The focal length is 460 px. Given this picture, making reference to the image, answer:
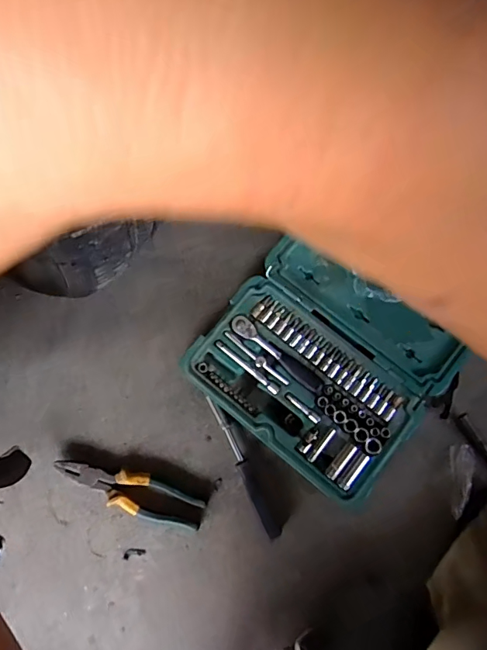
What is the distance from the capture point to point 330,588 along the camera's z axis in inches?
22.74

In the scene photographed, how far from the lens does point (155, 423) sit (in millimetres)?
620

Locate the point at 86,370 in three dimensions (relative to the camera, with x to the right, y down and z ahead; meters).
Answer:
(-0.214, 0.062, 0.631)

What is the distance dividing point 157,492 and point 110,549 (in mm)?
94

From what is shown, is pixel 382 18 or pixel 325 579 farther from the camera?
pixel 382 18

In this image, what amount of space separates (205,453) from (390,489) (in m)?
0.245

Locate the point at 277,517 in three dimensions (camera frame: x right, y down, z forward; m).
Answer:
(0.043, 0.244, 0.587)

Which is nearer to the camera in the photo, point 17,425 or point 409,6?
point 17,425

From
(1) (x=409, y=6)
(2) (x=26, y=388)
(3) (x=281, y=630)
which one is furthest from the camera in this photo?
(1) (x=409, y=6)

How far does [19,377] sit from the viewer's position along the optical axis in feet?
2.081

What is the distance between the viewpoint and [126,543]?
1.920 ft

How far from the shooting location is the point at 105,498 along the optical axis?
1.947 feet

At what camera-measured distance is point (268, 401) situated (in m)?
0.608

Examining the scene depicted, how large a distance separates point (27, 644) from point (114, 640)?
0.340 feet

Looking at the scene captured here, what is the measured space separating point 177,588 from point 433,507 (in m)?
0.339

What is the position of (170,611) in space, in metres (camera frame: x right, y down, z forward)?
(-0.091, 0.355, 0.574)

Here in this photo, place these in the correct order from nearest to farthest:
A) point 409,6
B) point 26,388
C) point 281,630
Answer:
point 281,630
point 26,388
point 409,6

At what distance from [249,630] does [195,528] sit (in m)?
0.138

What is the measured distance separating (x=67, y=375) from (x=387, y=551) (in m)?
0.478

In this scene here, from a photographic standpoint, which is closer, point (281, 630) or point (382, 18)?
point (281, 630)

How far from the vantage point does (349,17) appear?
0.941 metres

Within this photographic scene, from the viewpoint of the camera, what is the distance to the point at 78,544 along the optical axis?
0.587 metres

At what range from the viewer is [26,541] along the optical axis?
0.583 metres
